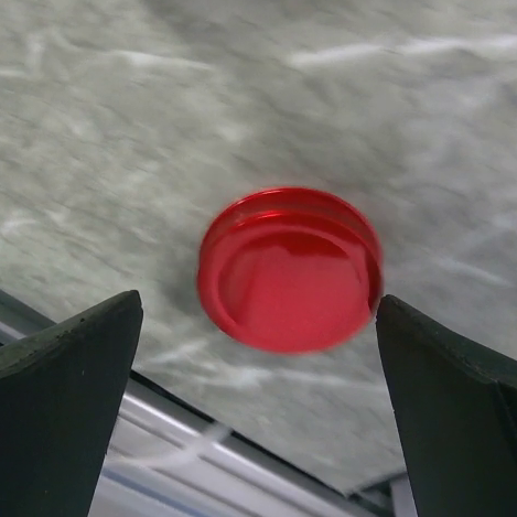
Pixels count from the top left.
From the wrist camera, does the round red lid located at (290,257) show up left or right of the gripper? Right
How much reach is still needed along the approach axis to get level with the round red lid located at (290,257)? 6 millimetres
